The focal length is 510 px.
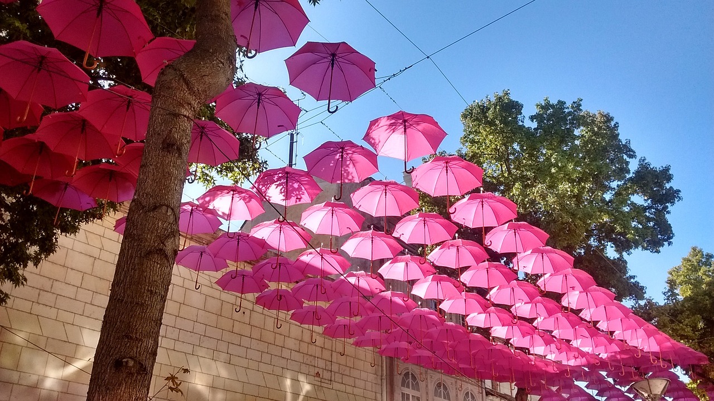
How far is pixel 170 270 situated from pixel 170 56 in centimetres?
313

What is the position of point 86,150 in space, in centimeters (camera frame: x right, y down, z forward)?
(-328, -61, 624)

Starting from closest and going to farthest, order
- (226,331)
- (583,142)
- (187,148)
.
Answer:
(187,148), (226,331), (583,142)

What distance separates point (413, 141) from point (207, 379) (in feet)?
21.3

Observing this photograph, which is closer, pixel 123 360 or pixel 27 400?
pixel 123 360

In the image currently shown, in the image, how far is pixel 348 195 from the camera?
1836cm

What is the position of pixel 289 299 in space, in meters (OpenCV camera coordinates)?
(-1.36, 2.00, 10.41)

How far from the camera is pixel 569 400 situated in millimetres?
17750

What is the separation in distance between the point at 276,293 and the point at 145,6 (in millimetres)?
5820

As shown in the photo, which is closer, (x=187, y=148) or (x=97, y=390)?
(x=97, y=390)

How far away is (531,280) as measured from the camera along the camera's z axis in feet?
55.2

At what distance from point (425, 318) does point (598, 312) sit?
4216 mm

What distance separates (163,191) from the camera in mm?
3432

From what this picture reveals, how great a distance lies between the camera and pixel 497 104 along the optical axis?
55.7ft

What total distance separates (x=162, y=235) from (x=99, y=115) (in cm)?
328

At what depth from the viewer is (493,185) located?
16938mm

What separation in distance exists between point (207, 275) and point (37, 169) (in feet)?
17.6

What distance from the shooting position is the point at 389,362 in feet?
52.0

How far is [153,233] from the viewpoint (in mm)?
3289

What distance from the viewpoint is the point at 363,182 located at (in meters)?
18.6

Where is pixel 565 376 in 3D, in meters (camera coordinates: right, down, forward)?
(6.51, 5.49, 16.08)

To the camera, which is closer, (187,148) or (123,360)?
(123,360)

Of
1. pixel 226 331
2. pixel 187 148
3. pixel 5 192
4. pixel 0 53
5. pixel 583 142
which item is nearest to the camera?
pixel 187 148
